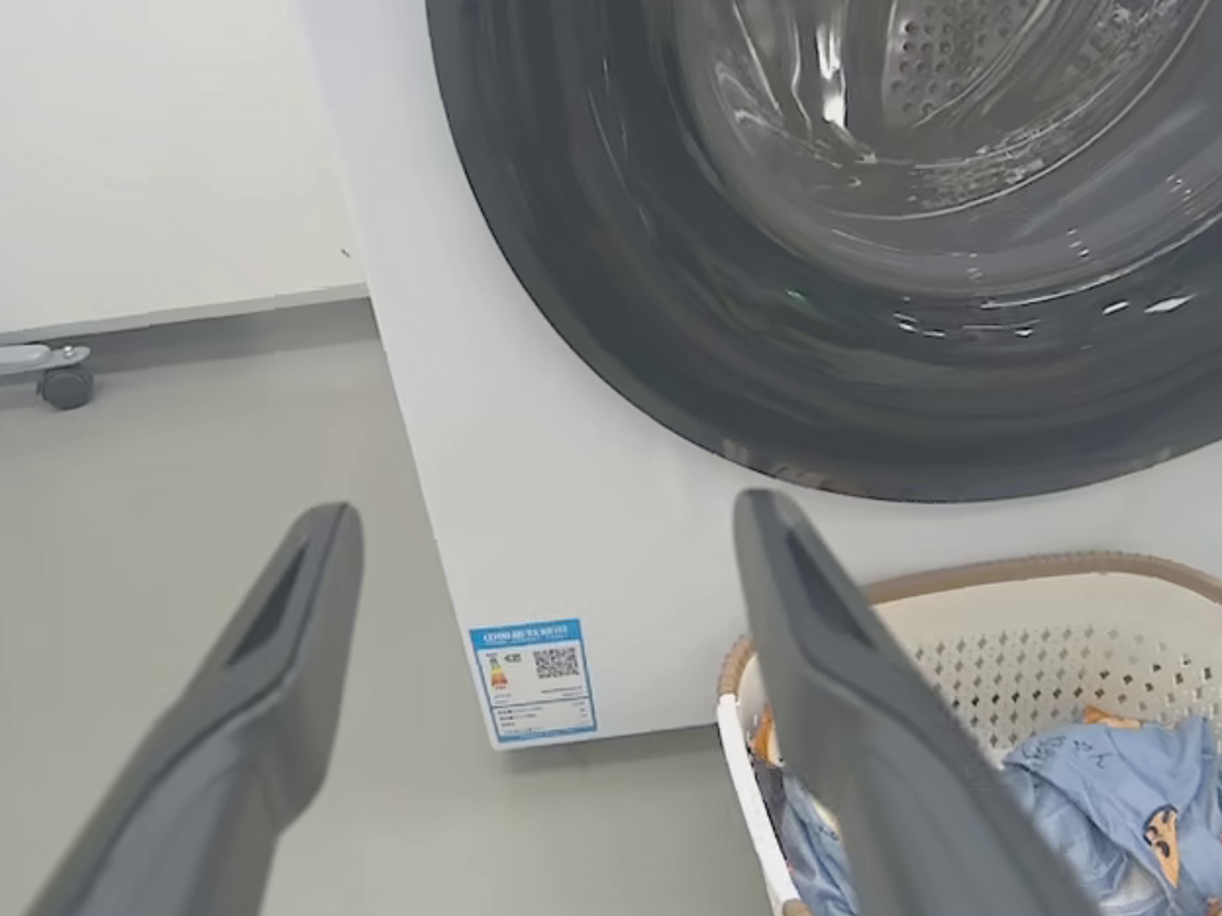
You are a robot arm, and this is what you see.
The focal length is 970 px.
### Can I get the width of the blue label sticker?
6.5 centimeters

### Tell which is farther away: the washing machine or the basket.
The basket

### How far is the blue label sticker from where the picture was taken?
57.2 centimeters

